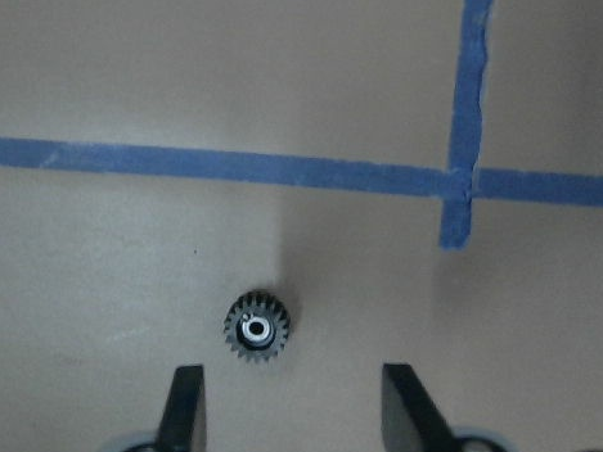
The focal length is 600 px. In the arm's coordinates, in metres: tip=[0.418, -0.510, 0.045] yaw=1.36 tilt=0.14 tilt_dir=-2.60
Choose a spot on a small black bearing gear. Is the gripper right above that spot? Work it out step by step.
Small black bearing gear: pixel (259, 324)
Where the gripper would land: (297, 347)
Error right in the image ≈ -0.013 m
Error up in the image ≈ 0.009 m
Image right, in the arm's axes = (cos(yaw), sin(yaw)) = (cos(1.36), sin(1.36)) = (0.209, 0.978)
Image up, in the arm's axes = (-sin(yaw), cos(yaw)) = (-0.978, 0.209)
Move = error right · image right + error up · image up = -0.013 · (0.209, 0.978) + 0.009 · (-0.978, 0.209) = (-0.012, -0.011) m
New position = tip + move = (0.418, -0.510) + (-0.012, -0.011) = (0.406, -0.521) m
Distance to move = √((-0.012)² + (-0.011)²) = 0.016 m
Lined up (within 0.02 m)? 0.016 < 0.02, so yes
